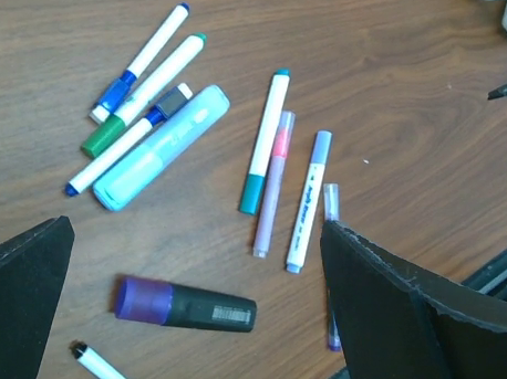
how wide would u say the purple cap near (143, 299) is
From the image, the width of the purple cap near (143, 299) is estimated at 35 mm.
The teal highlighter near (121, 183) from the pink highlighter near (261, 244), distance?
The estimated distance from the pink highlighter near (261, 244) to the teal highlighter near (121, 183) is 121 mm.
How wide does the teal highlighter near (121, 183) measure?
The real width of the teal highlighter near (121, 183) is roughly 23 mm.
